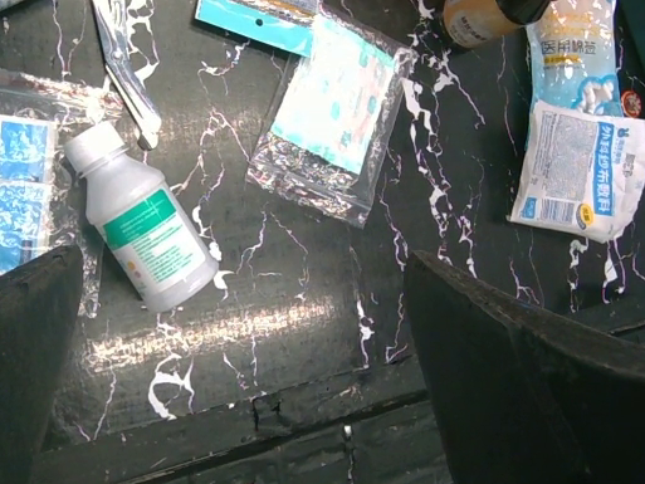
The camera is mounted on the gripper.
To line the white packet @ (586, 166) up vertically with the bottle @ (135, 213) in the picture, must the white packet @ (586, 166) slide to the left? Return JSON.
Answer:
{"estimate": "yes"}
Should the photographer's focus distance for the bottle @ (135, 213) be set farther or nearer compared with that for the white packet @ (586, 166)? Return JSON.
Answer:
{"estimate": "nearer"}
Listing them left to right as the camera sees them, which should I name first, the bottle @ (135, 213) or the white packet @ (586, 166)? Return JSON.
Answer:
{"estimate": "the bottle"}
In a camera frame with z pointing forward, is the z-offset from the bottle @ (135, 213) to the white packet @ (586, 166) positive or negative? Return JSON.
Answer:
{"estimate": "positive"}
